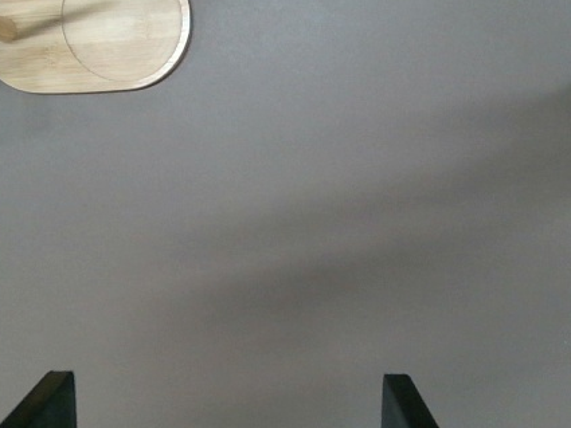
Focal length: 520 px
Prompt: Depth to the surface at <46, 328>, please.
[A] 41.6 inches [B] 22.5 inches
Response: [B] 22.5 inches

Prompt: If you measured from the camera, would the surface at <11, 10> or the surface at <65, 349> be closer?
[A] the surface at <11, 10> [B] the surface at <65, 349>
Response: [A] the surface at <11, 10>

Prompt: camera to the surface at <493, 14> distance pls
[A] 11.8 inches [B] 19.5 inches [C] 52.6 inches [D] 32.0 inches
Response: [B] 19.5 inches

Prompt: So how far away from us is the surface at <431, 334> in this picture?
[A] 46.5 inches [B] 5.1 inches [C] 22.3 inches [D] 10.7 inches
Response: [C] 22.3 inches

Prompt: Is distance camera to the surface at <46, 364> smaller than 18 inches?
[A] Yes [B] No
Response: [B] No

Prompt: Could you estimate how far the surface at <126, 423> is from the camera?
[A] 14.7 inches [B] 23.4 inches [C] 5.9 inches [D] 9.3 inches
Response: [B] 23.4 inches

